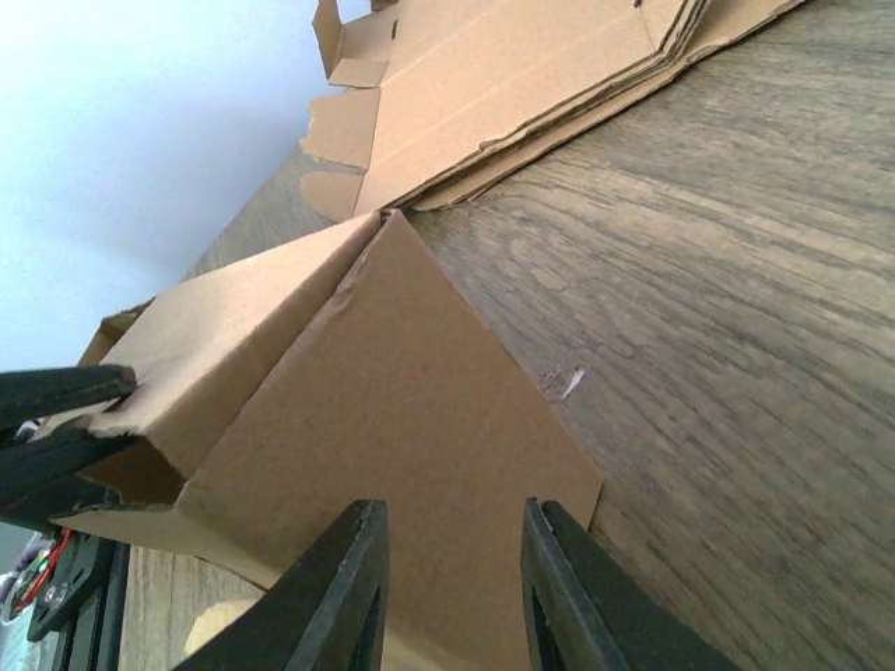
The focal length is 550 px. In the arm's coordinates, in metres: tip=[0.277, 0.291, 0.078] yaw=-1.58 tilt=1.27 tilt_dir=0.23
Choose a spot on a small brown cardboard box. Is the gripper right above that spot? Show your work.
Small brown cardboard box: at (318, 373)
Where the gripper would land: (618, 622)
Error right in the image ≈ -0.005 m
Error up in the image ≈ 0.019 m
Image right, in the arm's axes = (cos(yaw), sin(yaw)) = (cos(-1.58), sin(-1.58)) = (-0.009, -1.000)
Image up, in the arm's axes = (-sin(yaw), cos(yaw)) = (1.000, -0.009)
Move = error right × image right + error up × image up = -0.005 × (-0.009, -1.000) + 0.019 × (1.000, -0.009) = (0.019, 0.005) m
Target = tip + move = (0.277, 0.291) + (0.019, 0.005) = (0.296, 0.296) m
Distance to move = √(0.019² + 0.005²) = 0.01965 m
Lined up (within 0.02 m)? 0.01965 < 0.02, so yes
